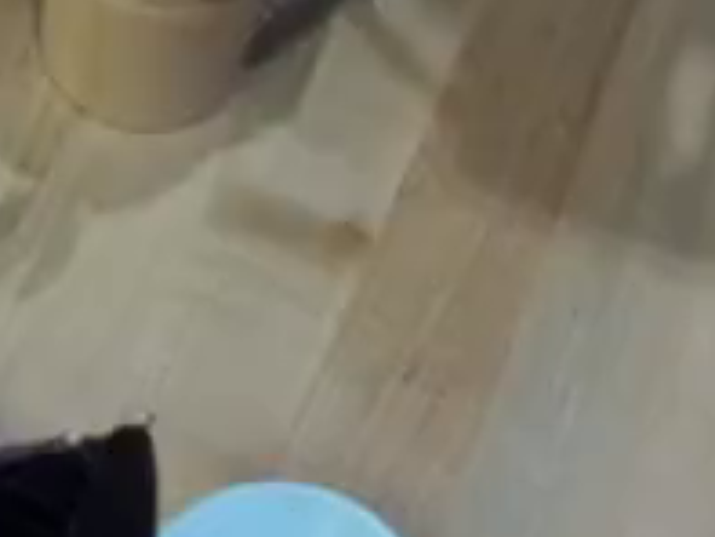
Point 143,205 closer than 10 centimeters to the lens? no
Please tell me the depth of point 277,183 as seen from the camera. Tell me briefly. That's 37.9 centimeters.
Point 70,379 — depth? Tell me briefly. That's 33.8 centimeters.
please estimate depth for point 277,34
Tell me briefly. It's roughly 40.0 centimeters from the lens.
the depth at point 684,324? Tell me briefly. That's 39.4 centimeters.
Give me the range from the camera to point 226,99. Tell me briefly. About 38.3 centimeters.
Could you estimate how far point 451,96 is from the camera? Tell me briefly. 40.6 centimeters, roughly.
